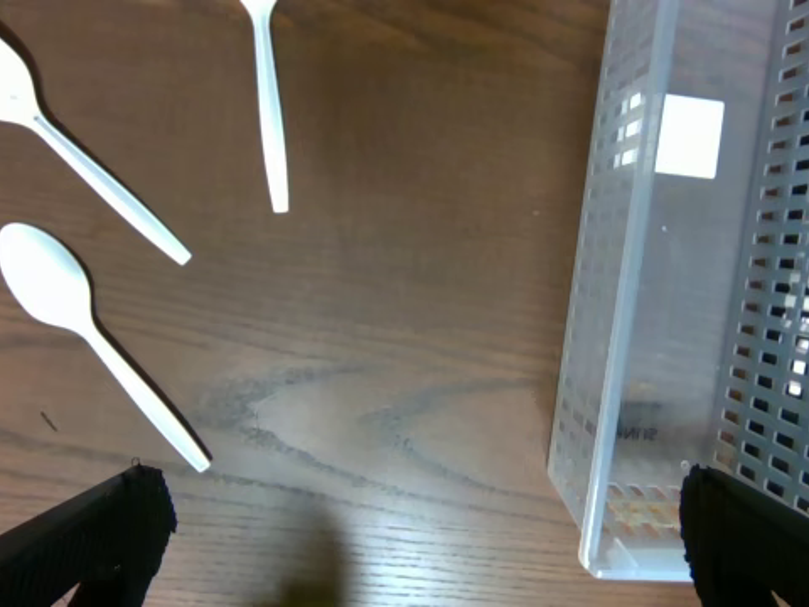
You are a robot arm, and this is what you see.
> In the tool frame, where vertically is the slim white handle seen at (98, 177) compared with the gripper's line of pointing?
Move 5 mm up.
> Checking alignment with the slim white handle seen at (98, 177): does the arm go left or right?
That's left.
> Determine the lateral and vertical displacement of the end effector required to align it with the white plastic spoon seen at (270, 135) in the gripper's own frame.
Correction is 81 mm to the left and 24 mm up.
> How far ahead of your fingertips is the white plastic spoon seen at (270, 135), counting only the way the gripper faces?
Roughly 237 mm.
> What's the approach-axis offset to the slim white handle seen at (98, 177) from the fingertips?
219 mm more.
